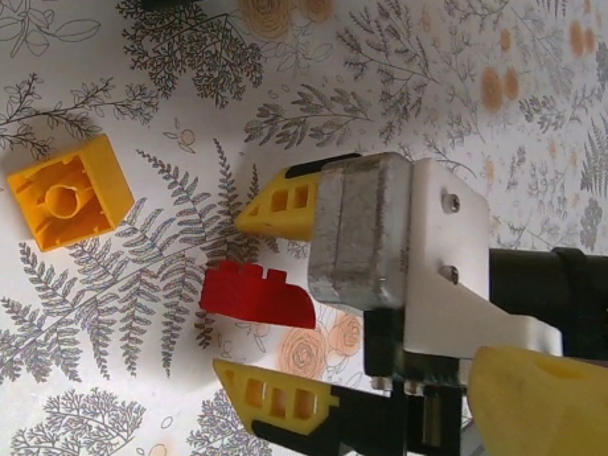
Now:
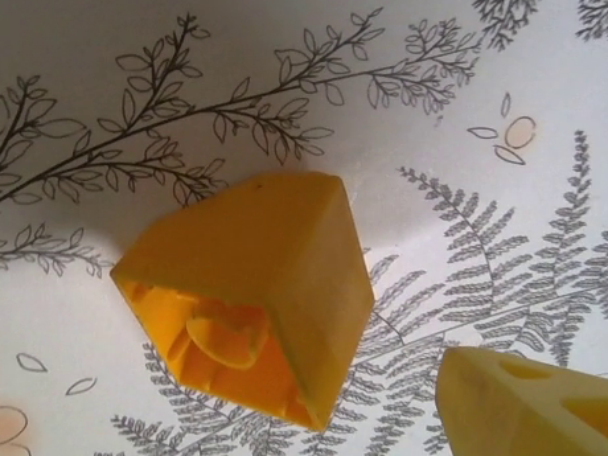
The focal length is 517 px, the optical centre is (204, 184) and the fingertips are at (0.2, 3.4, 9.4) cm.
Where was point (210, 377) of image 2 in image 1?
[59, 235]
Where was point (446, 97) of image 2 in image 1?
[149, 117]
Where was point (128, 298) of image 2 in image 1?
[15, 191]
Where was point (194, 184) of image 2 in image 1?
[41, 148]
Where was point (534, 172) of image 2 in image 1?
[201, 158]
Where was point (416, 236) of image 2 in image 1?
[153, 188]
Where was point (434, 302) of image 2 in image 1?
[173, 229]
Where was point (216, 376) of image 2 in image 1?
[62, 234]
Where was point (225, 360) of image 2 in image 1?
[65, 215]
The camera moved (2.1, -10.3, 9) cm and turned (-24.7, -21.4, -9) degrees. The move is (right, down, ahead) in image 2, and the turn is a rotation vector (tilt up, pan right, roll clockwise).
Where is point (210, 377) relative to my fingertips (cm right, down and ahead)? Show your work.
Match in image 1: (59, 235)
Lens distortion: small
Without the rotation = (59, 235) rotated by (24.7, 21.4, 9) degrees = (268, -3)
Disparity in y = -3 − 377 = -380 px
Pixels from centre = -3 − 184 = -187 px
Depth = (focal length × move down − pixels from centre × move ahead) / disparity = (517 × (-10.3) − (-187) × 9) / (-380) = (-5325.1 − (-1683)) / (-380) = -3642.1 / (-380) = 9.6 cm
Right of the camera = (x − centre x) × depth / focal length = (210 − 204) × 9.6 / 517 = 0.1 cm
Down from the camera = (y − centre y) × depth / focal length = (377 − 184) × 9.6 / 517 = 3.6 cm
Offset = (right, down, depth) − fingertips = (0.1, 3.6, 9.6) − (0.2, 3.4, 9.4) = (-0.1, 0.2, 0.2) cm
Between the fingers? yes
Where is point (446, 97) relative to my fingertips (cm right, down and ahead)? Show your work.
Match in image 1: (149, 117)
Lens distortion: small
Without the rotation = (149, 117) rotated by (24.7, 21.4, 9) degrees = (391, -143)
Disparity in y = -143 − 97 = -240 px
Pixels from centre = -143 − 184 = -327 px
Depth = (focal length × move down − pixels from centre × move ahead) / disparity = (517 × (-10.3) − (-327) × 9) / (-240) = (-5325.1 − (-2943)) / (-240) = -2382.1 / (-240) = 9.9 cm
Right of the camera = (x − centre x) × depth / focal length = (446 − 204) × 9.9 / 517 = 4.6 cm
Down from the camera = (y − centre y) × depth / focal length = (97 − 184) × 9.9 / 517 = -1.7 cm
Offset = (right, down, depth) − fingertips = (4.6, -1.7, 9.9) − (0.2, 3.4, 9.4) = (4.4, -5.1, 0.5) cm
Between the fingers? no
